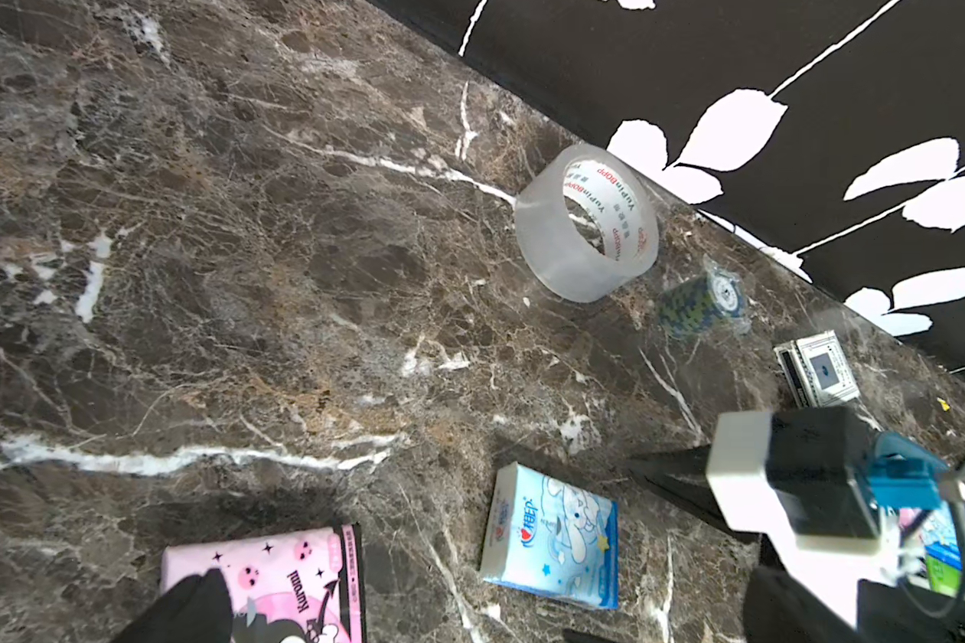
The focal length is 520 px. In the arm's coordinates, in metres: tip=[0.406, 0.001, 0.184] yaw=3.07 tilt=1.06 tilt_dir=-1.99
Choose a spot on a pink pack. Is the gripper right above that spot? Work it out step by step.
Pink pack: pixel (292, 576)
Spot straight below the gripper: (311, 599)
Error right in the image ≈ -0.008 m
Error up in the image ≈ 0.007 m
Image right, in the arm's axes = (cos(yaw), sin(yaw)) = (cos(3.07), sin(3.07)) = (-0.997, 0.072)
Image up, in the arm's axes = (-sin(yaw), cos(yaw)) = (-0.072, -0.997)
Move = error right × image right + error up × image up = -0.008 × (-0.997, 0.072) + 0.007 × (-0.072, -0.997) = (0.007, -0.008) m
New position = tip + move = (0.406, 0.001) + (0.007, -0.008) = (0.413, -0.007) m
Length of the move = √(0.007² + (-0.008)²) = 0.011 m
Lined up (within 0.02 m)? 0.011 < 0.02, so yes
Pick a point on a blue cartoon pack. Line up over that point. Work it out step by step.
Blue cartoon pack: pixel (552, 525)
Spot straight below the gripper: (311, 599)
Error right in the image ≈ 0.118 m
Error up in the image ≈ 0.033 m
Image right, in the arm's axes = (cos(yaw), sin(yaw)) = (cos(3.07), sin(3.07)) = (-0.997, 0.072)
Image up, in the arm's axes = (-sin(yaw), cos(yaw)) = (-0.072, -0.997)
Move = error right × image right + error up × image up = 0.118 × (-0.997, 0.072) + 0.033 × (-0.072, -0.997) = (-0.120, -0.024) m
New position = tip + move = (0.406, 0.001) + (-0.120, -0.024) = (0.286, -0.023) m
Length of the move = √((-0.120)² + (-0.024)²) = 0.122 m
Already lined up (within 0.02 m)? 0.122 ≥ 0.02, so no
